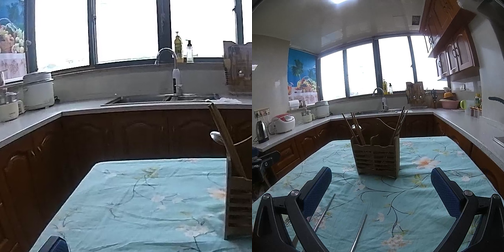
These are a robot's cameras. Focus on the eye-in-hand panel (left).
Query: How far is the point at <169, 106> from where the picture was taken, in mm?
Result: 1549mm
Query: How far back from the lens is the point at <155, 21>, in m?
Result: 2.259m
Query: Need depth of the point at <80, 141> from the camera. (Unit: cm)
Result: 174.1cm
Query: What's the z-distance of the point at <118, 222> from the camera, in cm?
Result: 45.2cm
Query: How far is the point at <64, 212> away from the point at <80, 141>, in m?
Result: 1.249m
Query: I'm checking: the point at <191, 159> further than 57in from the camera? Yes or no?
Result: No
